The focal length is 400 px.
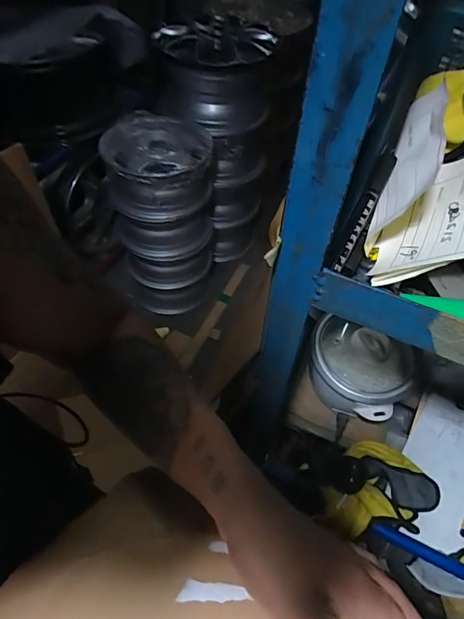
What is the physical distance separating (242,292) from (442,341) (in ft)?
5.82

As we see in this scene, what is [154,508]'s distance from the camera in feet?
1.10

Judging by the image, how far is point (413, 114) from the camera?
0.41 meters

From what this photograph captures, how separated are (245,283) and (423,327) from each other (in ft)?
5.95

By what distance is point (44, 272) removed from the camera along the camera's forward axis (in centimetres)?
28.2

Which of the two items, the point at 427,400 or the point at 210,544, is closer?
the point at 210,544

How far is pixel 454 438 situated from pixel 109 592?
2.596 ft

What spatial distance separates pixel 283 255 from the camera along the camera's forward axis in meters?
0.36

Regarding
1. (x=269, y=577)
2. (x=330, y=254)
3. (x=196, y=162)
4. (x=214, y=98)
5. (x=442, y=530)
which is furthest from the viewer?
(x=214, y=98)

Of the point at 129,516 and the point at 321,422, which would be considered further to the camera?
the point at 321,422

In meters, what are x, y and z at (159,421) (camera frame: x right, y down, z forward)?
(-0.059, 0.090, 0.327)

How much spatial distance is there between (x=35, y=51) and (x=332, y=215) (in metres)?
1.65

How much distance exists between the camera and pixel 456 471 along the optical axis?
82.4 centimetres

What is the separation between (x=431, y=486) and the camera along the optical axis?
77.2cm

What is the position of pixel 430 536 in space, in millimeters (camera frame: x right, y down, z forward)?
(373, 427, 762)

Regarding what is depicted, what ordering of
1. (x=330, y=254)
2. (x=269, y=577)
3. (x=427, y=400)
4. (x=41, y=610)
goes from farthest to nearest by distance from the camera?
(x=427, y=400), (x=330, y=254), (x=41, y=610), (x=269, y=577)

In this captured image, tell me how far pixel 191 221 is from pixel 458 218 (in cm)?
130.6

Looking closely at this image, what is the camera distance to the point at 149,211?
1521 millimetres

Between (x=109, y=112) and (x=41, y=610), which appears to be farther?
(x=109, y=112)

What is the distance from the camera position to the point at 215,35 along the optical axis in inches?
61.77

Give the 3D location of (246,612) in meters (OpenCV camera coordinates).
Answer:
(0.011, 0.215, 0.287)

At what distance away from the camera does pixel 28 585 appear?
0.29 m

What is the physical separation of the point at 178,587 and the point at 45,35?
179.3 centimetres
